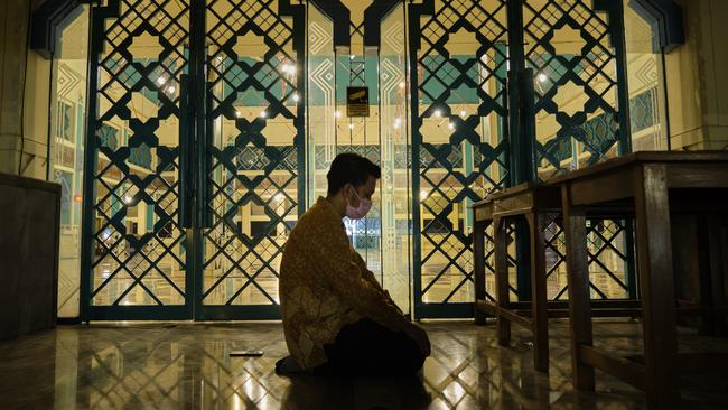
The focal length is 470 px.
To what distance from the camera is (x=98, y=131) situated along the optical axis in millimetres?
4207

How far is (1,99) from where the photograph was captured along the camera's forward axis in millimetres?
4051

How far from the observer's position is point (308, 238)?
227 cm

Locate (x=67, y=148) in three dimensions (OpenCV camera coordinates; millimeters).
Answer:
(-2664, -509, 4254)

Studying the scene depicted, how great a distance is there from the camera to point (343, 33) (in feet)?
14.0

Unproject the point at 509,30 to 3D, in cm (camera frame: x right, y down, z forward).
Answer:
(132, -159, 430)

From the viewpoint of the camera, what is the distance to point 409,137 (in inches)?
165

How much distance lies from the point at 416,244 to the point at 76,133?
10.5 ft

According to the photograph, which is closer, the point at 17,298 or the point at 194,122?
the point at 17,298

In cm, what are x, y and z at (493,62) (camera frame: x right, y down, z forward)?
(118, -130, 432)

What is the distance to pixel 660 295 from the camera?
1.63 meters

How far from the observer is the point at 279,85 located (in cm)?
429

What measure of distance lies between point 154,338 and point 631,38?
4826 millimetres

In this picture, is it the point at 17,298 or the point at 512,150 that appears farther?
the point at 512,150

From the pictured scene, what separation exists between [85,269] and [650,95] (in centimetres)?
533

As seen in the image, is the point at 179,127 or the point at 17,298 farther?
the point at 179,127

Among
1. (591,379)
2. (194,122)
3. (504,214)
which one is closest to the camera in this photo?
(591,379)

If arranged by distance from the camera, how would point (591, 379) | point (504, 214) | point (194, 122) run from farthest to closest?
point (194, 122) → point (504, 214) → point (591, 379)

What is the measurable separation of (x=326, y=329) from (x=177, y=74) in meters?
3.07

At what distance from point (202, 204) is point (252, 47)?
1.54 meters

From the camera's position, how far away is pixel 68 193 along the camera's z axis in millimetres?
4195

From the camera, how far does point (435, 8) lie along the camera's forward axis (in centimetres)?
436

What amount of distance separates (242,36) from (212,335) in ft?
8.75
